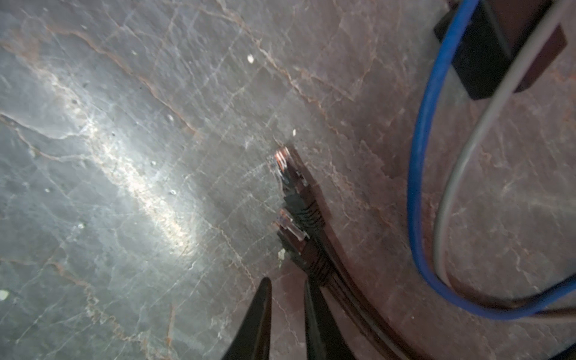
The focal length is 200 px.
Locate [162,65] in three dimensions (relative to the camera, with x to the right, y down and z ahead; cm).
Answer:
(-5.4, -4.5, 9.0)

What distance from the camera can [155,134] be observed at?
0.09 metres

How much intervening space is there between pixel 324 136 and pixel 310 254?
58mm

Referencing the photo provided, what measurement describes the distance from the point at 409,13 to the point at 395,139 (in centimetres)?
6.3

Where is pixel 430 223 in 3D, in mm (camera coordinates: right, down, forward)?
(95, 30, 132)

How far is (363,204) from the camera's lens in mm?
120

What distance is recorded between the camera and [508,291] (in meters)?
0.15

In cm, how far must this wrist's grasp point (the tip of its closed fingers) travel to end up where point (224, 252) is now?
3.5

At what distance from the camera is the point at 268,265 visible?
11.3 centimetres

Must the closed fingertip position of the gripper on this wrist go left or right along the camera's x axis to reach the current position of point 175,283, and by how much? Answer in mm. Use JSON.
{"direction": "left", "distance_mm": 55}

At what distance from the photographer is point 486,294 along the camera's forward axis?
15.1 cm

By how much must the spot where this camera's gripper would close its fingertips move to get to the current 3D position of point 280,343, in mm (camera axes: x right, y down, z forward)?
(-1, 45, 27)

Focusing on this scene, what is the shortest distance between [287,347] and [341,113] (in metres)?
0.13

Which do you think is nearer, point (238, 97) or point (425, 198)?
point (238, 97)

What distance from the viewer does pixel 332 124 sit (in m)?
0.11

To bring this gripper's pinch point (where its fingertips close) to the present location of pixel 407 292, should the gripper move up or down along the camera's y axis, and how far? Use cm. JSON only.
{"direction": "down", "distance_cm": 2.4}

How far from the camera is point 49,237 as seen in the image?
9.0 cm

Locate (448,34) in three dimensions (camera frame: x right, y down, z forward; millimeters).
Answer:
(71, -57, 87)

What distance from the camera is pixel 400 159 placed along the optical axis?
0.396 ft

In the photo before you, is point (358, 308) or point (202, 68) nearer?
point (202, 68)

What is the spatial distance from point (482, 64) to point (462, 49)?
0.49 inches

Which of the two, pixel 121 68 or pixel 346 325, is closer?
pixel 121 68

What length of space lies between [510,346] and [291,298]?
195 millimetres

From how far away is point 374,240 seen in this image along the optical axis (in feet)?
0.41

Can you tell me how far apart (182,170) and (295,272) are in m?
0.08
